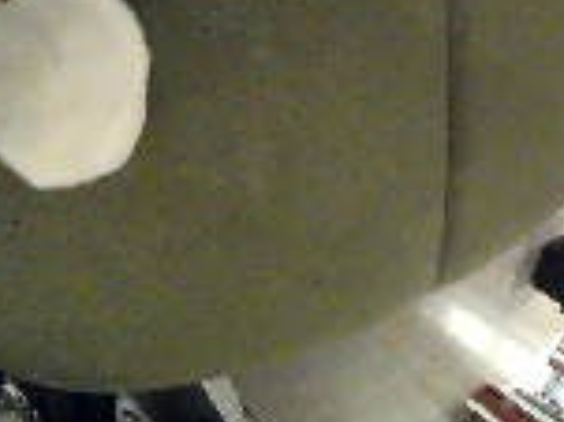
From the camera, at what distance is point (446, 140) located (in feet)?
0.74

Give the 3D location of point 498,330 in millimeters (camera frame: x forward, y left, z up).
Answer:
(1491, -1330, -900)

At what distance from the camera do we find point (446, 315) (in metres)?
1.16

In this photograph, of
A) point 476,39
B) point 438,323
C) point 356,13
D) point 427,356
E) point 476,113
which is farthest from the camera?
point 427,356

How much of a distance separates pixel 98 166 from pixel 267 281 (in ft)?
0.52

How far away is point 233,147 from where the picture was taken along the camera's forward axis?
0.18 m

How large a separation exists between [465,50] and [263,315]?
30.1 cm

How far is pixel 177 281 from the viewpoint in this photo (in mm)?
210

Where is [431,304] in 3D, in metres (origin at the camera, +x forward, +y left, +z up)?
(1.080, -0.594, -0.425)

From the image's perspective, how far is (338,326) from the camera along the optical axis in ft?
0.92

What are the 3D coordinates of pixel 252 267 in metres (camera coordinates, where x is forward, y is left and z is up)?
(0.221, 0.023, -0.043)

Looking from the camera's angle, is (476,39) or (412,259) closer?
(476,39)

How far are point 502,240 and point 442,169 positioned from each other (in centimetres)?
20.0

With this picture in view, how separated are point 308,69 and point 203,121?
0.08 meters

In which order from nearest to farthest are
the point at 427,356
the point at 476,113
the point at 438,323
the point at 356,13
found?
the point at 356,13 < the point at 476,113 < the point at 438,323 < the point at 427,356

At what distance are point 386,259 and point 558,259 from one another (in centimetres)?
184.0

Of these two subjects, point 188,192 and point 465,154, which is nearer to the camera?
point 188,192

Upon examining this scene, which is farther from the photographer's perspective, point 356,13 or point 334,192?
point 334,192

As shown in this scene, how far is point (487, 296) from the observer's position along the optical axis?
49.15 inches

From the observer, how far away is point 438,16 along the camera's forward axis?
17.1cm

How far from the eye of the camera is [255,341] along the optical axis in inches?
10.11

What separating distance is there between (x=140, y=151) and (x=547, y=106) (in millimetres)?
474

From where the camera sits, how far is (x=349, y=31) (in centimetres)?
16.3
